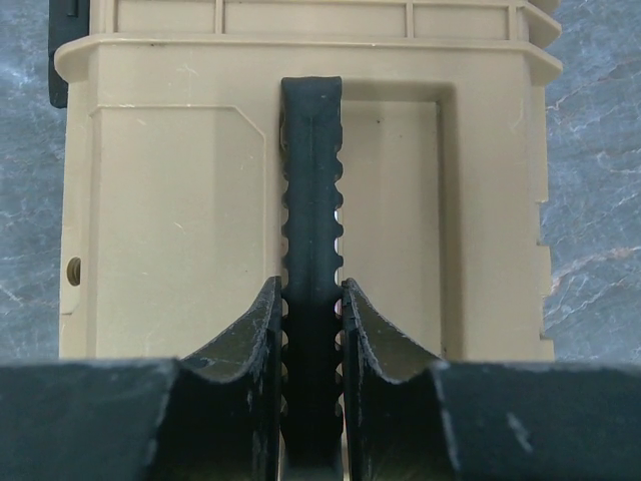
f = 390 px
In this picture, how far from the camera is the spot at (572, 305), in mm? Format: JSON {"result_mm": 393}
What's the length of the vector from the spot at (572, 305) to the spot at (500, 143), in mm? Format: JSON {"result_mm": 301}
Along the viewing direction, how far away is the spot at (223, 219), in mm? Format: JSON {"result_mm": 167}
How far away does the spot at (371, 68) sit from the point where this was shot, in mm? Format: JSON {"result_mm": 172}
